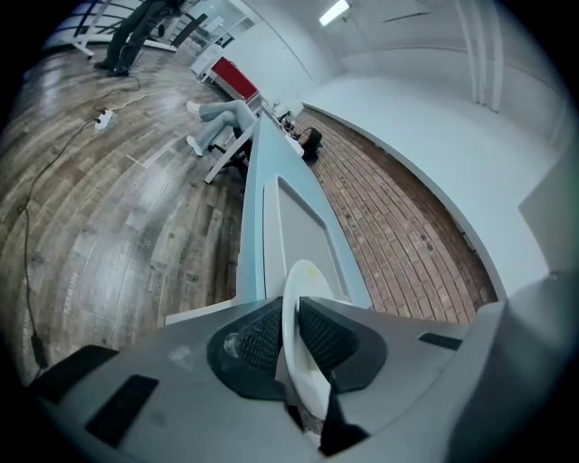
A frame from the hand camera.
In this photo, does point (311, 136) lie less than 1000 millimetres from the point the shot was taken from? nope
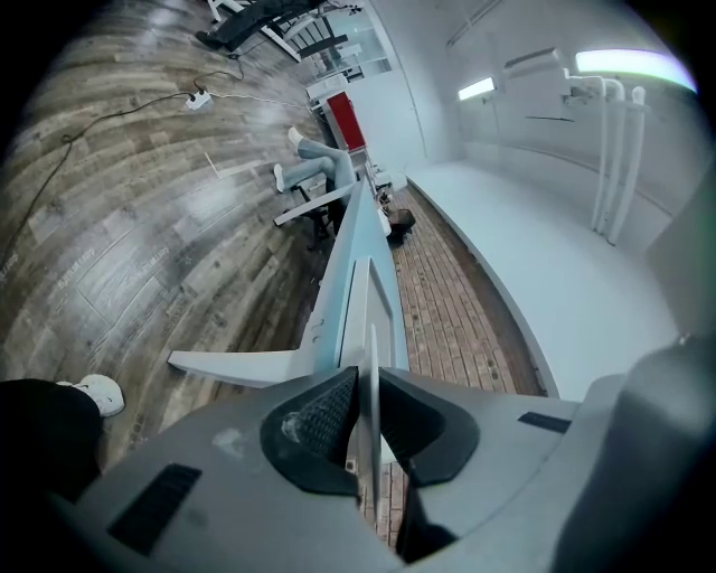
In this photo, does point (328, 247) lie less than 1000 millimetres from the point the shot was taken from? nope
